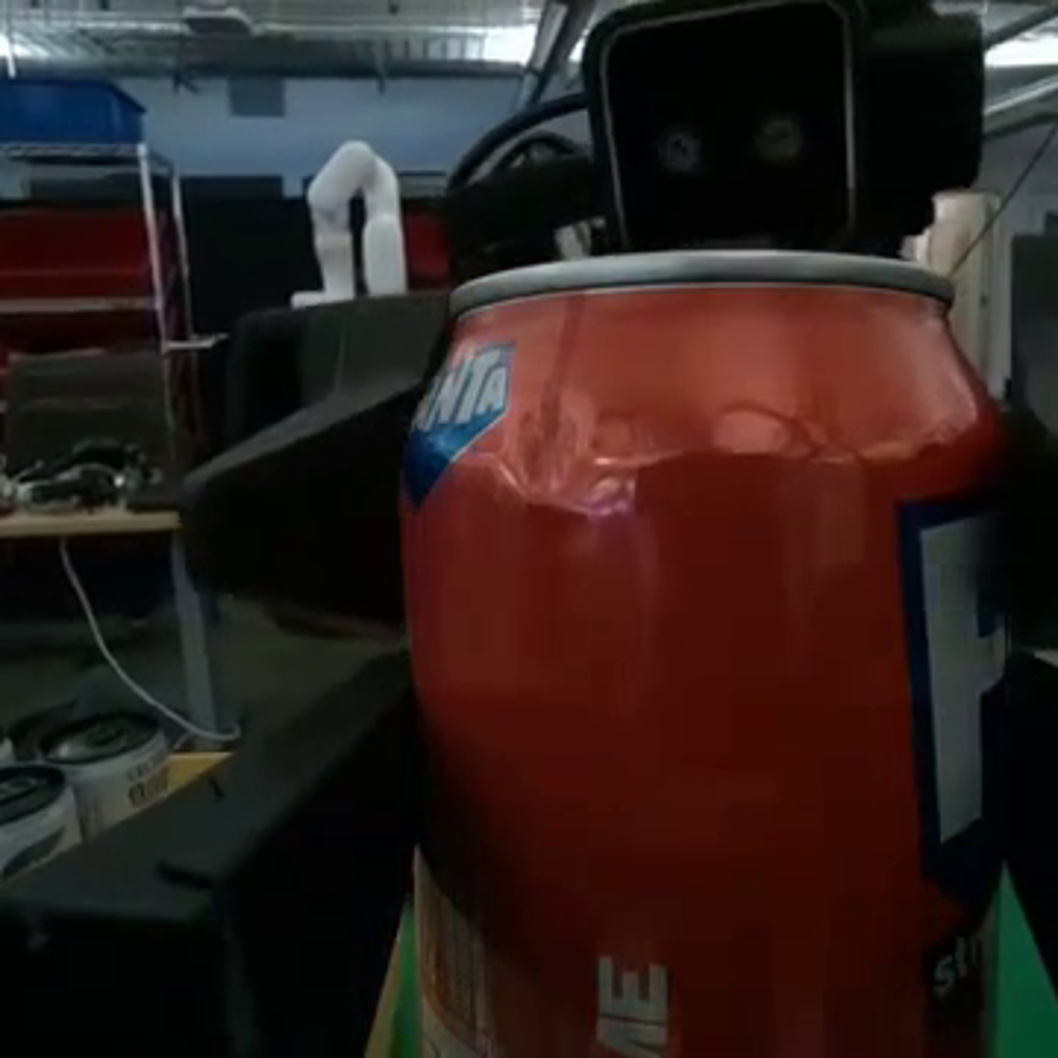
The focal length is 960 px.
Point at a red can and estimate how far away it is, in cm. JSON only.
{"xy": [700, 454], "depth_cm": 7.6}
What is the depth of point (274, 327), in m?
0.175
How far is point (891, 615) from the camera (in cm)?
7.9
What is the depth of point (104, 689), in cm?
280.0
